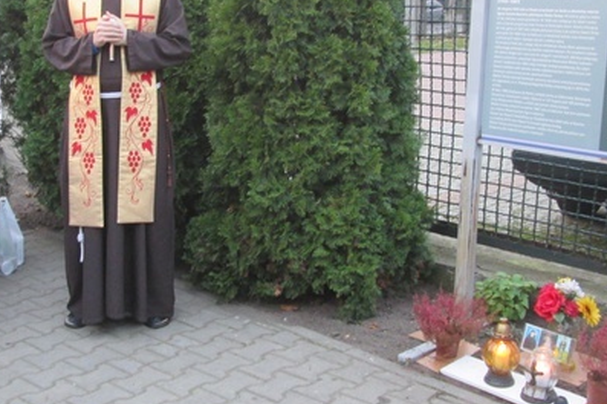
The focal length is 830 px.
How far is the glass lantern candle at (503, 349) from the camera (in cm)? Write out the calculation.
Endpoints: (499, 319), (507, 387)
Real size ≈ 30.7 cm
Apparent size = sqrt((507 - 499)^2 + (387 - 319)^2) = 68 px
Distance = focal length * real size / apparent size = 830 * 30.7 / 68 = 374.7 cm
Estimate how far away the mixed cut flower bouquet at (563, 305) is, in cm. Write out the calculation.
Endpoints: (532, 308), (599, 308)
Real size ≈ 30.9 cm
Apparent size = 599 - 532 = 67 px
Distance = focal length * real size / apparent size = 830 * 30.9 / 67 = 382.8 cm
